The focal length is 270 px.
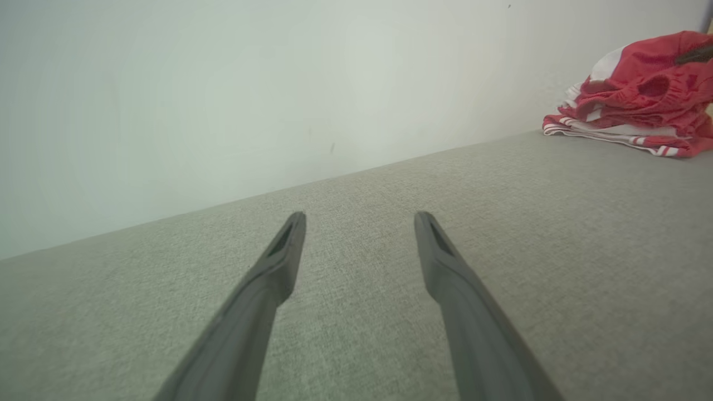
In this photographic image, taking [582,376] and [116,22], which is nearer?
[582,376]

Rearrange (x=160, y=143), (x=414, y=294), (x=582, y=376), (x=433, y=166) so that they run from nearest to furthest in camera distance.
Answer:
(x=582, y=376), (x=414, y=294), (x=433, y=166), (x=160, y=143)

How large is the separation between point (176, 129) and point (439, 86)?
48.7cm

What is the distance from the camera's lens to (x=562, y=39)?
2.084 ft

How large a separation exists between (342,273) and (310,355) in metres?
0.05

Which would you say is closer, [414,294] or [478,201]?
[414,294]

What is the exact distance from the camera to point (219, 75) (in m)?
0.41

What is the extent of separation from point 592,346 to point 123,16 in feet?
1.85

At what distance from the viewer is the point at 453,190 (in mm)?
260

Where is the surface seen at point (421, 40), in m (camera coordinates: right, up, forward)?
(0.121, 0.326, 0.507)

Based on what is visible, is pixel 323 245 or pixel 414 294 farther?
pixel 323 245

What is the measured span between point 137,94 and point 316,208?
34.1 centimetres

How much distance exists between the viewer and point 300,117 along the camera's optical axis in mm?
477

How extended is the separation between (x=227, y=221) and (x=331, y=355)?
0.581 feet

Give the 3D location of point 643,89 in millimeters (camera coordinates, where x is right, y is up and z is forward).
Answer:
(364, 158, 327)

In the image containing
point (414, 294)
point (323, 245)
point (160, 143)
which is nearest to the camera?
point (414, 294)

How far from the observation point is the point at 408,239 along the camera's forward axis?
19.3cm

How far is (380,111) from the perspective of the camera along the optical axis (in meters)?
0.53

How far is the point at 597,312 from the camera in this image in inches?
5.08

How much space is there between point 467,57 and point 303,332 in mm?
625

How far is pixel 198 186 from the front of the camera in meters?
0.45

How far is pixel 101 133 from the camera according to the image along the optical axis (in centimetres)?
37.3

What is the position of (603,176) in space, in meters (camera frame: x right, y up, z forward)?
(0.231, 0.035, 0.249)
